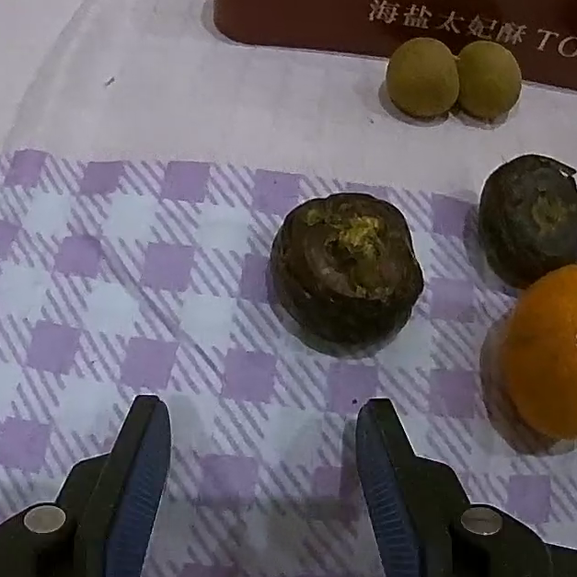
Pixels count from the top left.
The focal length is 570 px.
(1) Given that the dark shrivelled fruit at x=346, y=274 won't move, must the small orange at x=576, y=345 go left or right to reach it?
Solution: Left
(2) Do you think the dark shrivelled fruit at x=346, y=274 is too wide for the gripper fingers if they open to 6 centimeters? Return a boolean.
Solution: False
